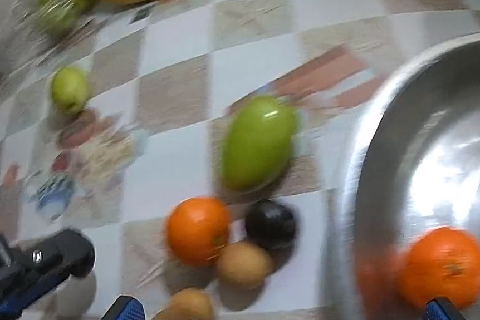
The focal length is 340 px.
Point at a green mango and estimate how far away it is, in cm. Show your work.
Location: (259, 138)
Edges: (249, 189), (269, 95)
Apparent span = √((269 - 249)² + (189 - 95)²) = 96 px
Actual span ≈ 5.0 cm
Depth = focal length · actual span / apparent span = 340 · 5.0 / 96 = 17.7 cm
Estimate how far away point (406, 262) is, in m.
0.142
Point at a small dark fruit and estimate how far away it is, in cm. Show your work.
Location: (271, 224)
Edges: (245, 215), (296, 235)
Apparent span = √((296 - 245)² + (235 - 215)²) = 55 px
Actual span ≈ 2.7 cm
Depth = focal length · actual span / apparent span = 340 · 2.7 / 55 = 16.7 cm
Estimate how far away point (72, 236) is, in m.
0.164
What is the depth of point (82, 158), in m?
0.242
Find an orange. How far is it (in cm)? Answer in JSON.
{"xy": [447, 264], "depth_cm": 12.7}
